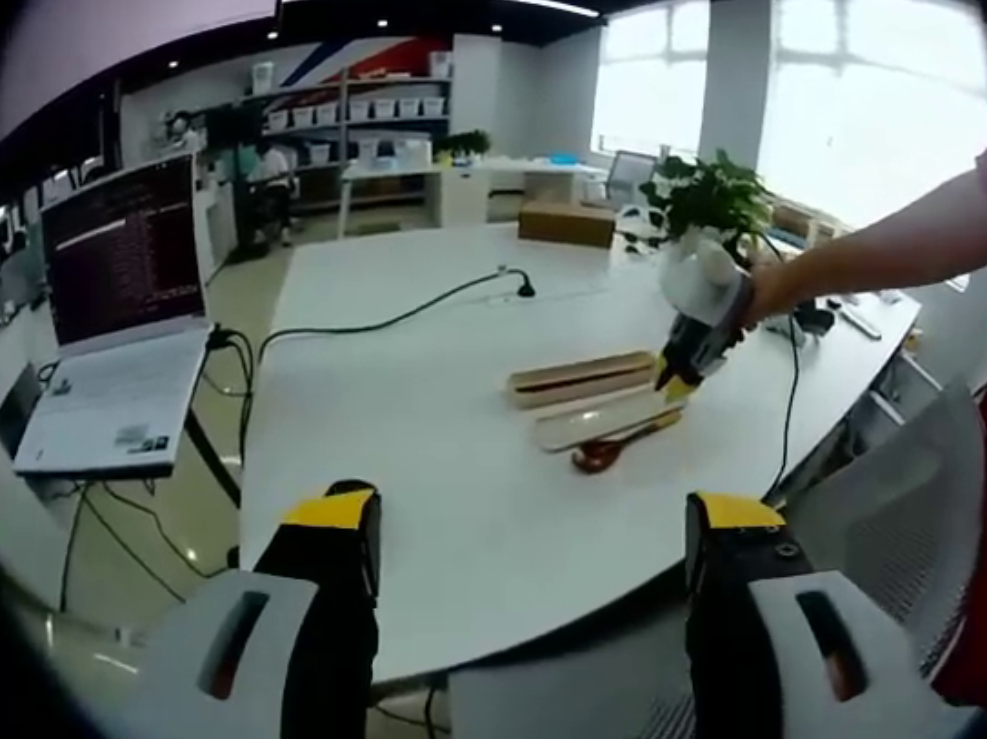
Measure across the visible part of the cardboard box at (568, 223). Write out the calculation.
True size ≈ 29.8 cm
Edge pixels: (518, 218), (612, 228)
Size in pixels = √((612 - 518)² + (228 - 218)²) = 95 px
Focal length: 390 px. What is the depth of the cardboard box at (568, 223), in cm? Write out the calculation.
Depth = focal length × true size / size in pixels = 390 × 29.8 / 95 = 122.3 cm
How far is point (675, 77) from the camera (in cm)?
328.8
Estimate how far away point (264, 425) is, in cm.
40.1
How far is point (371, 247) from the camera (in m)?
1.041
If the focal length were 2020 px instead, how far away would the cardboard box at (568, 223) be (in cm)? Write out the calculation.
Depth = focal length × true size / size in pixels = 2020 × 29.8 / 95 = 633.6 cm
